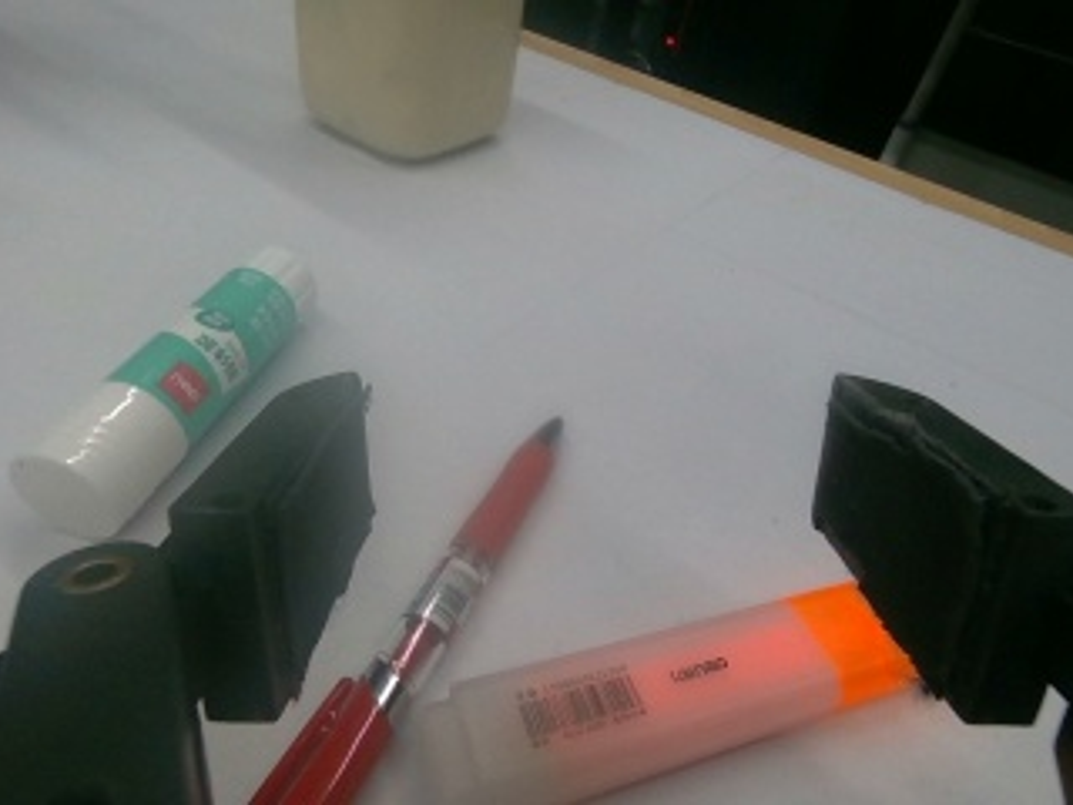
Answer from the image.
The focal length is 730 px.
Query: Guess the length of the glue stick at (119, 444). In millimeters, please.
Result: approx. 95mm
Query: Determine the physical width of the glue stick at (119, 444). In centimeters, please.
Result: approx. 2.4cm
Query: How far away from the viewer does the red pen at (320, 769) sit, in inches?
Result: approx. 5.0in
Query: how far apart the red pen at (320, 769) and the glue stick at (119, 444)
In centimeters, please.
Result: approx. 8.1cm
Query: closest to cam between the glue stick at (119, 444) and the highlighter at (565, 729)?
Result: the highlighter
